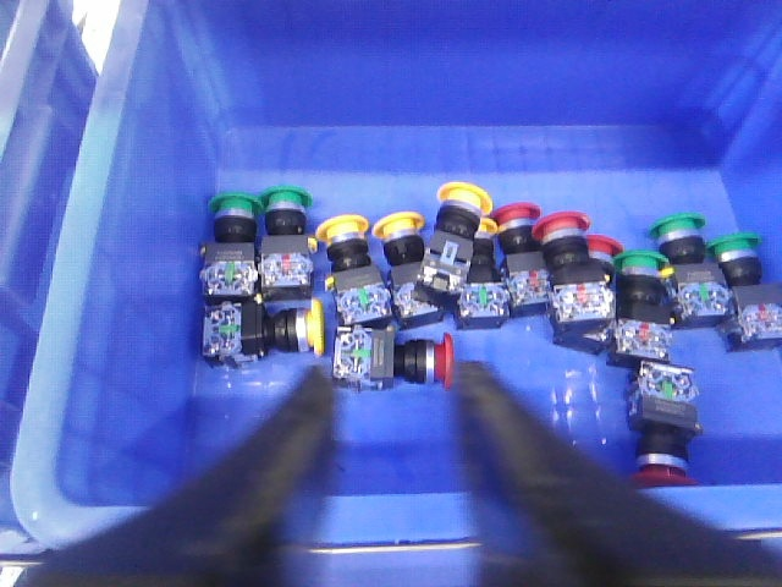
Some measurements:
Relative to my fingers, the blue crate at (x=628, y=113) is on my right.
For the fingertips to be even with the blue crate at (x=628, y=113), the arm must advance 0.388 meters.
